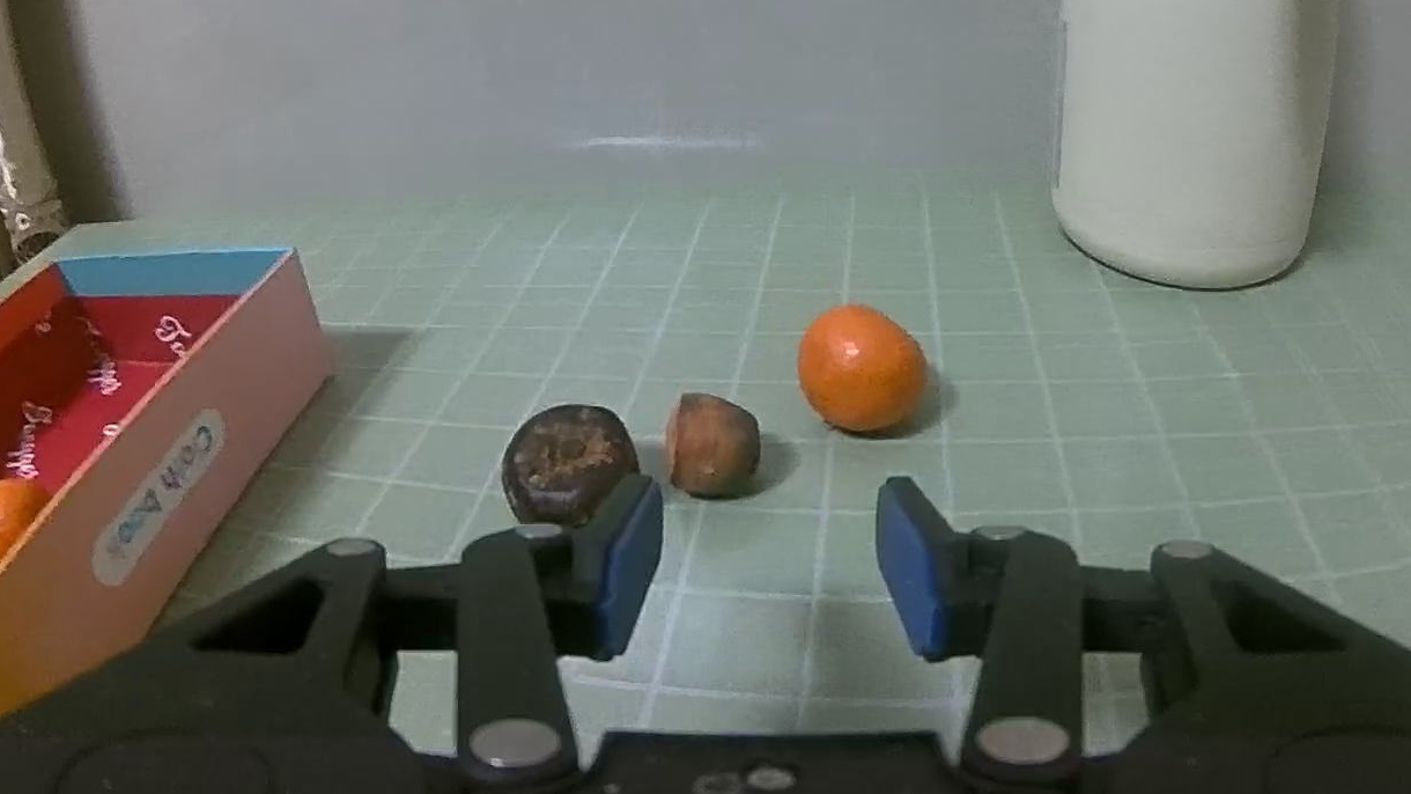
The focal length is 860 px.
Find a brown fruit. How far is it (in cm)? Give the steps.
Location: (713, 438)
Opposite edges: (713, 395), (713, 498)
Apparent size = 498 − 395 = 103 px
Physical size ≈ 3.0 cm
Distance from the camera = focal length × physical size ÷ apparent size = 860 × 3.0 ÷ 103 = 25.0 cm
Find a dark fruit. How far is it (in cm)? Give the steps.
Location: (564, 458)
Opposite edges: (512, 511), (616, 415)
Apparent size = √((616 − 512)² + (511 − 415)²) = 142 px
Physical size ≈ 4.2 cm
Distance from the camera = focal length × physical size ÷ apparent size = 860 × 4.2 ÷ 142 = 25.4 cm
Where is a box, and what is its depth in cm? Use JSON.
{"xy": [134, 448], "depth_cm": 20.0}
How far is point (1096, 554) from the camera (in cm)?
21.9
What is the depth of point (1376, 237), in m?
0.364
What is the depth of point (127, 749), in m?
0.045
